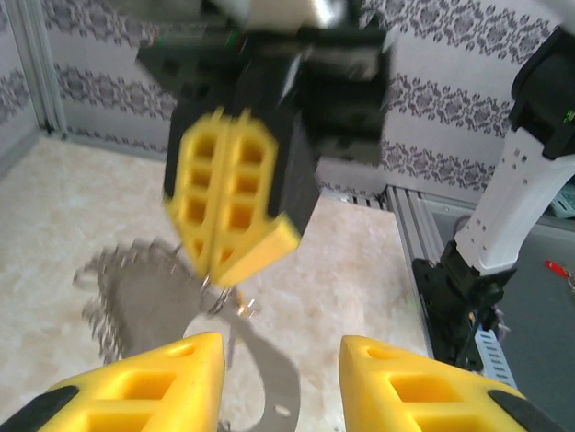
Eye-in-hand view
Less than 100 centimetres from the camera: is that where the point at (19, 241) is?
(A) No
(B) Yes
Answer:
(B) Yes
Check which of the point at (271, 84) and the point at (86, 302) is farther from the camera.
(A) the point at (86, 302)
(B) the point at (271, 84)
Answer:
(A) the point at (86, 302)
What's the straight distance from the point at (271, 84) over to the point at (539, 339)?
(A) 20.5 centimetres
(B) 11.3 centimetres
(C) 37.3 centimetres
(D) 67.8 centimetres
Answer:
(D) 67.8 centimetres
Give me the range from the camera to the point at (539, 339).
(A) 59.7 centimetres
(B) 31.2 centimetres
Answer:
(A) 59.7 centimetres
